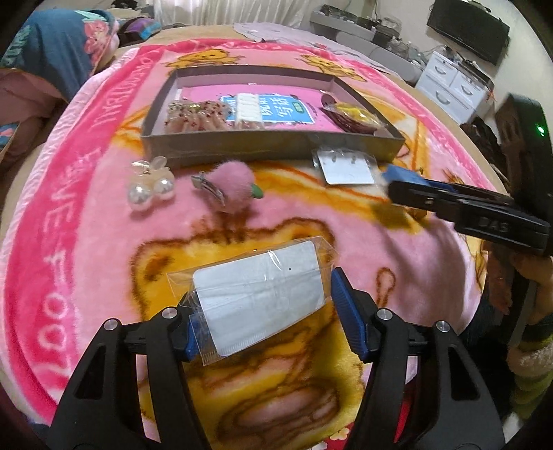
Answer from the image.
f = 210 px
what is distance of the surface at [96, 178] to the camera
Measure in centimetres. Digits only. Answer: 16.1
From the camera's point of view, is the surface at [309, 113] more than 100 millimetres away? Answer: Yes.
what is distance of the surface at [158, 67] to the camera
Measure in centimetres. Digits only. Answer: 35.1
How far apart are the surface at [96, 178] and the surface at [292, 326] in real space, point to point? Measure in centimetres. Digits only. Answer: 23.0
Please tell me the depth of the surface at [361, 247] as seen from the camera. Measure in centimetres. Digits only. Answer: 15.9
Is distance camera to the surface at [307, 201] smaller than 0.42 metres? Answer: Yes.
